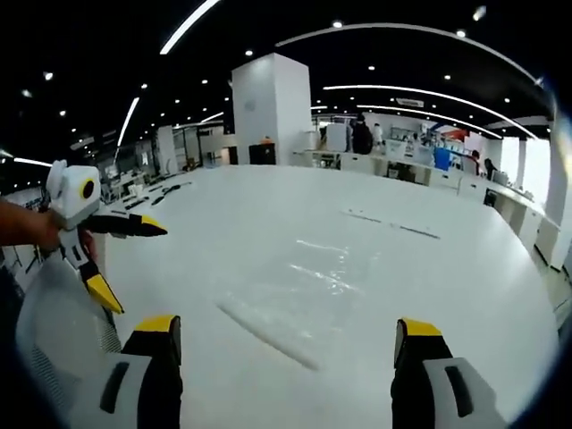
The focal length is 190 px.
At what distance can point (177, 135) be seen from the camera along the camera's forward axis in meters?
4.886

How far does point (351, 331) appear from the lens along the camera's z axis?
199 millimetres

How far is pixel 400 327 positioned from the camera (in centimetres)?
8.3

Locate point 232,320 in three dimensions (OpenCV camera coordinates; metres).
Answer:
(-0.072, 0.120, 0.223)

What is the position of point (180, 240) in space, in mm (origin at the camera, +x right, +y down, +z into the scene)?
(-266, 27, 420)

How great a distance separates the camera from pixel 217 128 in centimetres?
544.0

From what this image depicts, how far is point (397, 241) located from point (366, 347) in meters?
0.275

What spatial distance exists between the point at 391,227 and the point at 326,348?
0.371 metres

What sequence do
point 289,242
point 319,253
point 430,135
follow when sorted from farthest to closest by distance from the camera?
point 430,135 → point 289,242 → point 319,253

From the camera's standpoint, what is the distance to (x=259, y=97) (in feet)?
7.538

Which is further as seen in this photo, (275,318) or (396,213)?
(396,213)

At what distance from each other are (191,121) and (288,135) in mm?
4692

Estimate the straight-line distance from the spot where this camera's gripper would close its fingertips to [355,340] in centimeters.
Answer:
11.9

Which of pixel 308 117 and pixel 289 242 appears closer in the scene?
pixel 289 242

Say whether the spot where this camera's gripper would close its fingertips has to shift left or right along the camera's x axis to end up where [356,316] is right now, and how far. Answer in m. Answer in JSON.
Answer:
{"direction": "right", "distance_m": 0.080}

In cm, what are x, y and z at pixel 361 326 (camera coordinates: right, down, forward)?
(9.4, 12.2, 20.3)

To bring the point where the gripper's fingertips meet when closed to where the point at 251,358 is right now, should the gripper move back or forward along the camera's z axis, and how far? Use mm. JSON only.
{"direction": "forward", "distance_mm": 45}

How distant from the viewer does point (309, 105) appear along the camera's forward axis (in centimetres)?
278.3

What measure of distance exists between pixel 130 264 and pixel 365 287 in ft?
1.611

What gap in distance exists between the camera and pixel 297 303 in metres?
0.249

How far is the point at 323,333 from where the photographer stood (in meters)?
0.201

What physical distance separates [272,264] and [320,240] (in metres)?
0.124

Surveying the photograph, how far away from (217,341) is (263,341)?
0.057m

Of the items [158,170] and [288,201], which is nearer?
[288,201]

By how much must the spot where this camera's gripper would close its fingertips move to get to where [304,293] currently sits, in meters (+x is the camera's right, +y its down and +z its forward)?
(0.014, 0.038, 0.138)

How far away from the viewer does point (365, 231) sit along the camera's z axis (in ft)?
1.381

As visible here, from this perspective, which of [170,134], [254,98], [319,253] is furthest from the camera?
[170,134]
